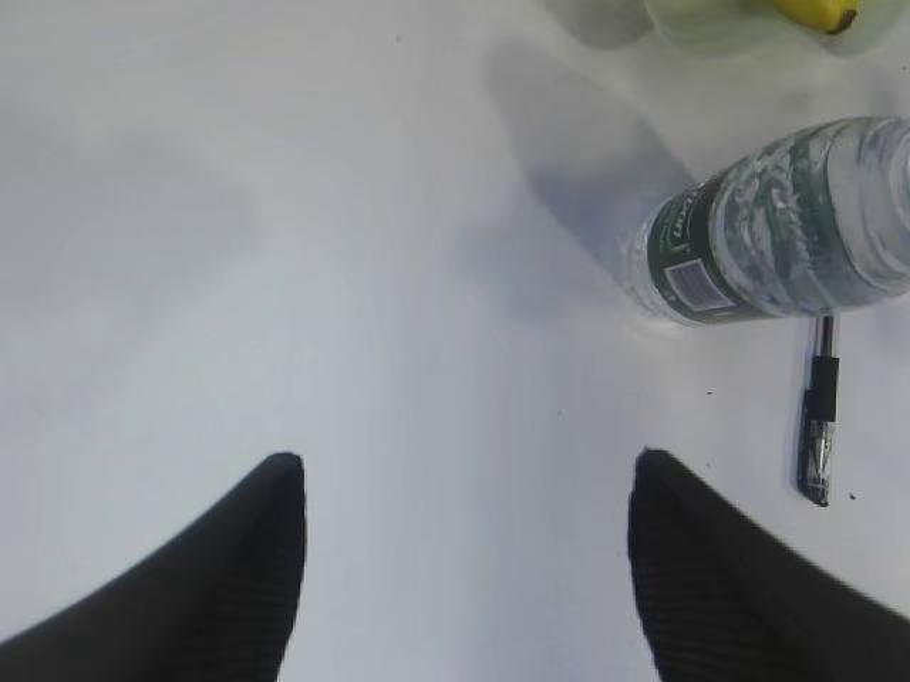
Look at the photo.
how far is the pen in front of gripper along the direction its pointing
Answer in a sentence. To be level with the pen, the gripper must still advance 191 mm.
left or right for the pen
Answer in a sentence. Aligning the TCP with the pen requires a shift to the right.
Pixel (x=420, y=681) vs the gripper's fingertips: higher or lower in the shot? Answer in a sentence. Pixel (x=420, y=681) is lower in the shot.
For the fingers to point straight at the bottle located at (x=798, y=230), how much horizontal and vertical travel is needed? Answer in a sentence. The lateral and vertical move bringing the gripper in line with the bottle located at (x=798, y=230) is 98 mm to the right and 23 mm up.
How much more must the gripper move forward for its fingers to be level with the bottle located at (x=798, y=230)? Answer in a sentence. In the pointing direction, the distance still to close between the jaws and the bottle located at (x=798, y=230) is 102 mm.
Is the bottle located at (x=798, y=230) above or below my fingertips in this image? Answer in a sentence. In the image, the bottle located at (x=798, y=230) is above the fingertips.
